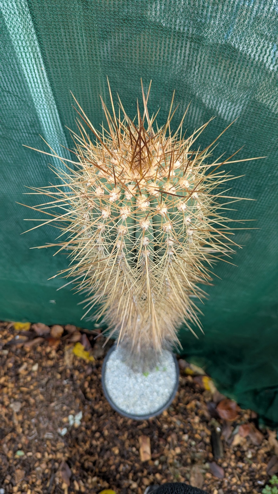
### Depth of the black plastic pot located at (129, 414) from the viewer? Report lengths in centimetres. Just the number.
81.9

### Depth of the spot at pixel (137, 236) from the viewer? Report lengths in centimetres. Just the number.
49.3

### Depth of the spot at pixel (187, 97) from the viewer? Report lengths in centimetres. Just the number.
59.7

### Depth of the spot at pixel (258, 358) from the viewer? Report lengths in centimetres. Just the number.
86.1

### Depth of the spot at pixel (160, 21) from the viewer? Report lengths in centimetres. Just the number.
53.5

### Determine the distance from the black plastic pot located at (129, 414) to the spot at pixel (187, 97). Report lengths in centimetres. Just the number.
71.5

